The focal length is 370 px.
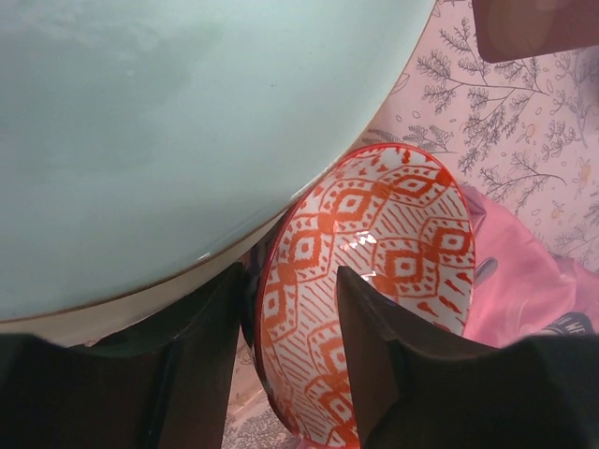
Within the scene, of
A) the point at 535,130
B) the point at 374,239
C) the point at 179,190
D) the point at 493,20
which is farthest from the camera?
the point at 535,130

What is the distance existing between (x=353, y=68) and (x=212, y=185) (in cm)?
4.4

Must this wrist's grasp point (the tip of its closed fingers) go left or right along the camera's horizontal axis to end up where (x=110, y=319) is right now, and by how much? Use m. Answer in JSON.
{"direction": "left", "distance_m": 0.047}

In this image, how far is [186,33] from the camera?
7.4 centimetres

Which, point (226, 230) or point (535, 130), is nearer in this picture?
point (226, 230)

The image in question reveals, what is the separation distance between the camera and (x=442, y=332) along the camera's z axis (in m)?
0.081

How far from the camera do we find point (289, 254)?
0.156 m

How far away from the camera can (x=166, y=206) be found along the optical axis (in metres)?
0.078

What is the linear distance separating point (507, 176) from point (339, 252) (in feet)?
0.529

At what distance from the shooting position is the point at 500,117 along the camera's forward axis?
0.234 meters

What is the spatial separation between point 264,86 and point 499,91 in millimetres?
205

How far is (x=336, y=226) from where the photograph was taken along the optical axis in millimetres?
168

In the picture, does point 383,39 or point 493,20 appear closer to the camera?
point 383,39

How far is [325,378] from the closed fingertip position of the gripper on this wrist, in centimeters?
5.0

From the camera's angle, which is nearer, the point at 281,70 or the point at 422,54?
the point at 281,70

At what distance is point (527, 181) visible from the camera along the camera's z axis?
0.879 ft

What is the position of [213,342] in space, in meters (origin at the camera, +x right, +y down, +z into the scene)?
(-0.021, 0.031, 0.100)

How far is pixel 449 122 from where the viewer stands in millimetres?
215

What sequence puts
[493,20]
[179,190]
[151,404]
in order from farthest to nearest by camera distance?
[493,20]
[179,190]
[151,404]

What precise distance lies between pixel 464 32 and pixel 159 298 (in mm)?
208

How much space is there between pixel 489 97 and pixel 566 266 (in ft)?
0.489

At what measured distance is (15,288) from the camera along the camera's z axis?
0.068m

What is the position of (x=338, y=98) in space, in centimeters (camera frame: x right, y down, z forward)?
(1.1, -3.1, 8.8)

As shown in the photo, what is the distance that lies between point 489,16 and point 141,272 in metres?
0.147

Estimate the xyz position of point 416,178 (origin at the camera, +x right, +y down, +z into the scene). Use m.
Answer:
(0.052, -0.021, 0.154)

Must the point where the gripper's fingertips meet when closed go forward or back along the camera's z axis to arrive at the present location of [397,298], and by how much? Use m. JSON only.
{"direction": "forward", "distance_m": 0.031}

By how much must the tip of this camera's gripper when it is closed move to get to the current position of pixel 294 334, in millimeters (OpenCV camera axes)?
(2, 26, 3)
